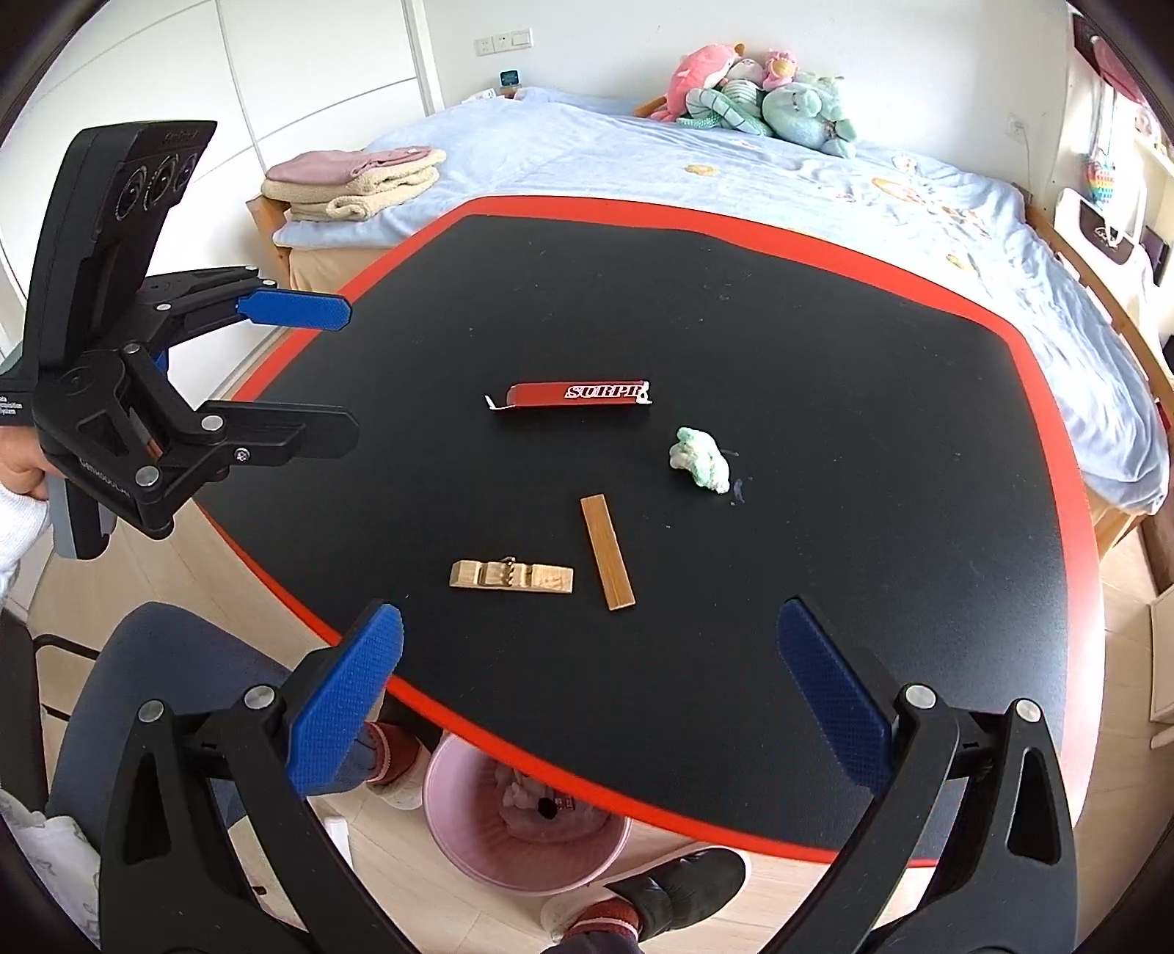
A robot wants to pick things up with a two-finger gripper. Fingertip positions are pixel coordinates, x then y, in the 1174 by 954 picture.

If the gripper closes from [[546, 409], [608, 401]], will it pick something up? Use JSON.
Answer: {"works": false, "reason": "too_narrow"}

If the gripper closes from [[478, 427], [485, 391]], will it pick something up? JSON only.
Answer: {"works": false, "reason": "misses"}

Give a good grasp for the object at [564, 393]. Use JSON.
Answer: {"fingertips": [[561, 376], [641, 434]]}

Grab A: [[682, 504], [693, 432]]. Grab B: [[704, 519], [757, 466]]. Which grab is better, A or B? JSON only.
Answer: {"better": "A", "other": "slips"}

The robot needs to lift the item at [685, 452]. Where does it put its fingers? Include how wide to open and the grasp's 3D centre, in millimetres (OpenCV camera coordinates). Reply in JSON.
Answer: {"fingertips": [[672, 492], [727, 443]], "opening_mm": 45, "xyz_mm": [60, -4, 230]}

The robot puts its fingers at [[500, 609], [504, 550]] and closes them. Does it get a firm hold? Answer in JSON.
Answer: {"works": true}

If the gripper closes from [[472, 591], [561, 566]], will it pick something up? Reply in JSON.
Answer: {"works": false, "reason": "slips"}

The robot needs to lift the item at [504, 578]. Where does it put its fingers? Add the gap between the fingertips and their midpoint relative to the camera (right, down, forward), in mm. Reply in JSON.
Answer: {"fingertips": [[503, 613], [511, 545]], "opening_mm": 35, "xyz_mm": [-36, 48, 206]}

